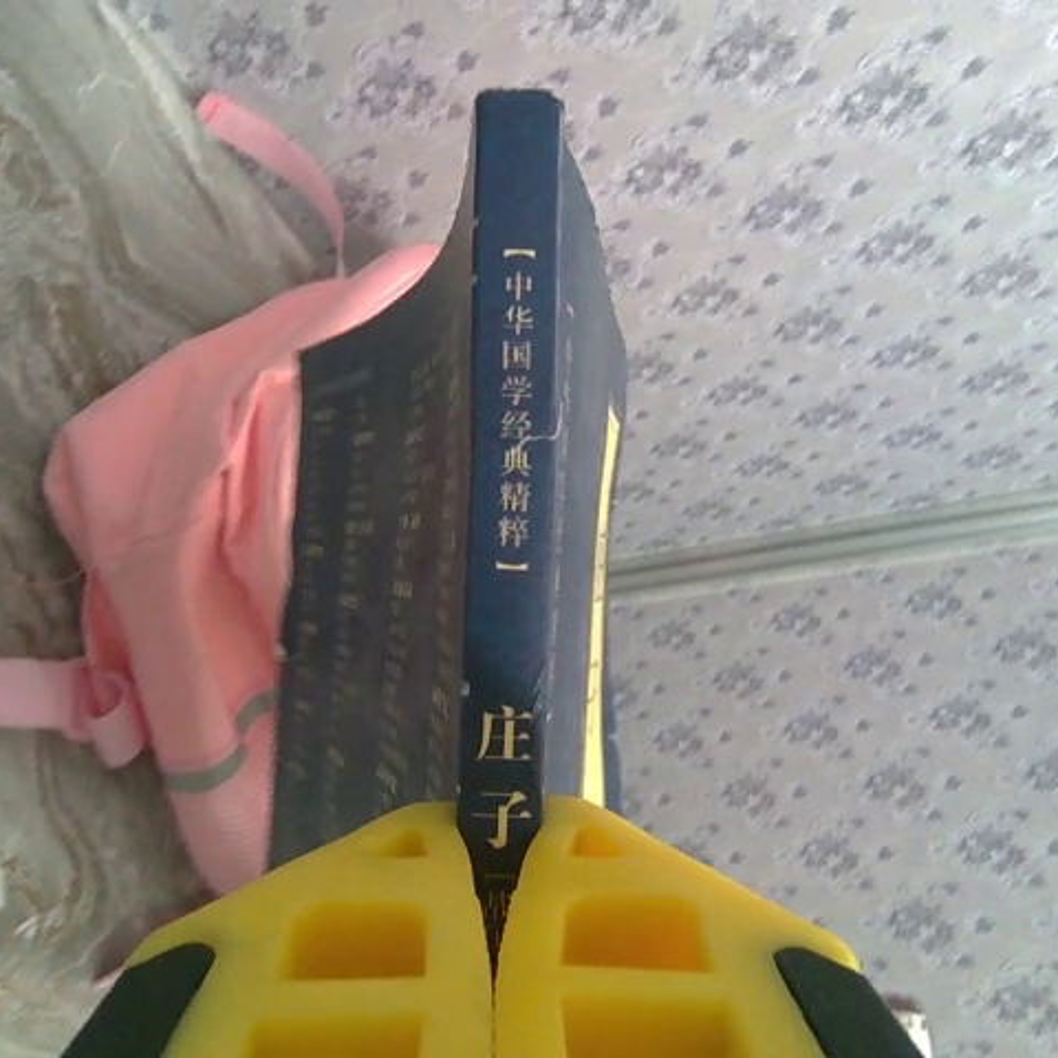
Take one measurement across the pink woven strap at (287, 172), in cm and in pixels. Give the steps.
Real size ≈ 11.7 cm
Endpoints: (216, 92), (343, 236)
Apparent size = sqrt((343 - 216)^2 + (236 - 92)^2) = 192 px
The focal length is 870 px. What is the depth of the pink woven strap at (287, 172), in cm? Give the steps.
Distance = focal length * real size / apparent size = 870 * 11.7 / 192 = 53.0 cm
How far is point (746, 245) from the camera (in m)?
0.598
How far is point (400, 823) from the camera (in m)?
0.085
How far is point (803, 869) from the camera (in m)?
0.778
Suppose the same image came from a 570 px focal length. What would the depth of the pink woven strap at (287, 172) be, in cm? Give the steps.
Distance = focal length * real size / apparent size = 570 * 11.7 / 192 = 34.7 cm
